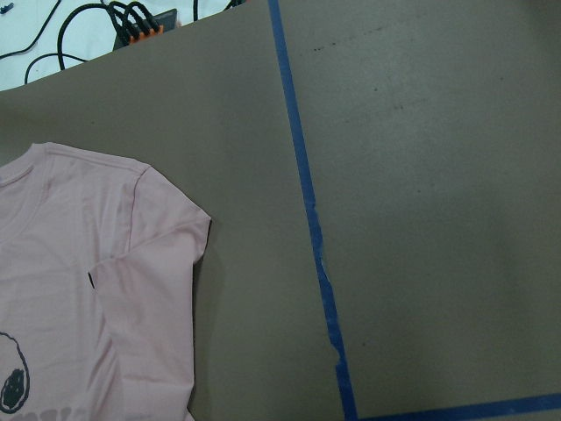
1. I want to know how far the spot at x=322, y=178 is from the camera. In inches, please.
13.9
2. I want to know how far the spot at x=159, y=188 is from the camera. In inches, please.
15.5
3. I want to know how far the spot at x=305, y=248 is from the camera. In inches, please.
13.6
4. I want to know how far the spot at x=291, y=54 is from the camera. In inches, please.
15.3
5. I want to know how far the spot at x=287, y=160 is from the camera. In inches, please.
14.4
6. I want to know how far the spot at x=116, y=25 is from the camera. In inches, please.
19.1
